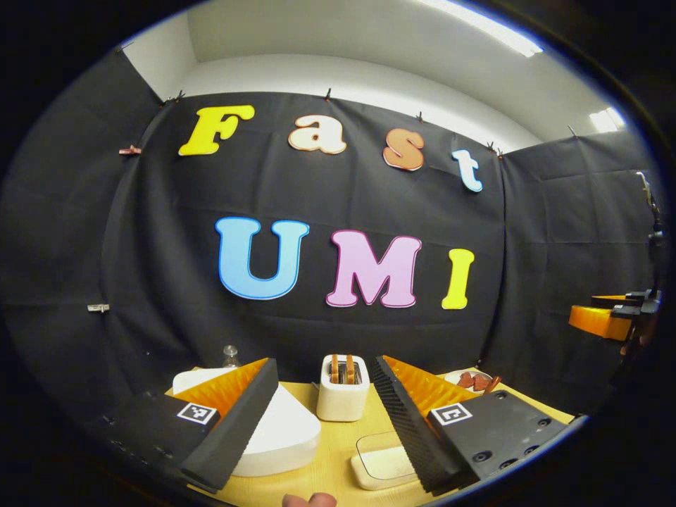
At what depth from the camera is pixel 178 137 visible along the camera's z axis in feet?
2.211

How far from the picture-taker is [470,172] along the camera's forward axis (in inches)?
37.23

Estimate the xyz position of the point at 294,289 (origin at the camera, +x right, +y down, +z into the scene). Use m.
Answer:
(-0.148, 0.142, 0.755)

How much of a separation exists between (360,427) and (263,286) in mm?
594

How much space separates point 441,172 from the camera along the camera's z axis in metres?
0.924

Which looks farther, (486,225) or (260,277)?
(486,225)

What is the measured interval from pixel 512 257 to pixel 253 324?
4.163ft

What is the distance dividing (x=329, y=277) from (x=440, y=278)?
1.552 feet

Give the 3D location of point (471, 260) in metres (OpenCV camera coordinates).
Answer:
(0.625, 0.035, 0.922)

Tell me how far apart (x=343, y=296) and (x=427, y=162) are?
77.8cm

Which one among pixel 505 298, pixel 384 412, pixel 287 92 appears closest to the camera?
pixel 384 412

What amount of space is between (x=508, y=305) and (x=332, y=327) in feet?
2.995

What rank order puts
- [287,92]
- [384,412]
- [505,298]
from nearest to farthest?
[384,412]
[287,92]
[505,298]

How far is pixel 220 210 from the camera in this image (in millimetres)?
719

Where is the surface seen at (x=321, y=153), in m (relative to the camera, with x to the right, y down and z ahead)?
(-0.060, -0.455, 0.817)

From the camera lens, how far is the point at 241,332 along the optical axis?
698mm

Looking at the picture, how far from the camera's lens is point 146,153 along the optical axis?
62.9 cm

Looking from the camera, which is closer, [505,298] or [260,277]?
[260,277]

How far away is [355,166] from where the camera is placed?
0.844 m

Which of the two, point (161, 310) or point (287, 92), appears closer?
point (161, 310)

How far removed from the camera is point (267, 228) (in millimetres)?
755

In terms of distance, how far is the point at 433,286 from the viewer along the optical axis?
870 millimetres

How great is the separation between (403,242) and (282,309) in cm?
53.5
